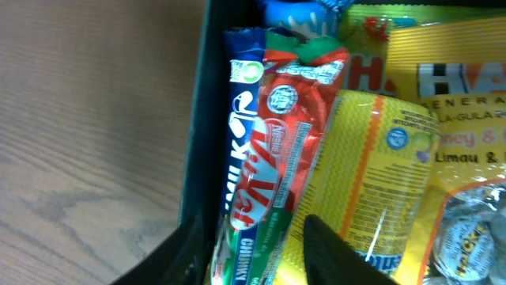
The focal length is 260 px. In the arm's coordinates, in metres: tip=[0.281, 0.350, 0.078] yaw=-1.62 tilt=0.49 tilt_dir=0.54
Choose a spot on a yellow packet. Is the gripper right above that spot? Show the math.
Yellow packet: pixel (447, 58)
Spot straight below the gripper: (250, 235)
Offset right in the image ≈ 0.079 m
Offset up in the image ≈ 0.072 m
Image right, in the arm's axes = (cos(yaw), sin(yaw)) = (cos(-1.62), sin(-1.62)) = (-0.049, -0.999)
Image up, in the arm's axes = (-sin(yaw), cos(yaw)) = (0.999, -0.049)
Move = offset right × image right + offset up × image up = 0.079 × (-0.049, -0.999) + 0.072 × (0.999, -0.049) = (0.068, -0.082) m
Goal = tip + move = (0.281, 0.350) + (0.068, -0.082) = (0.349, 0.268) m
Distance to move = √(0.068² + (-0.082)²) = 0.107 m
Lined up (within 0.02 m)? 0.107 ≥ 0.02, so no
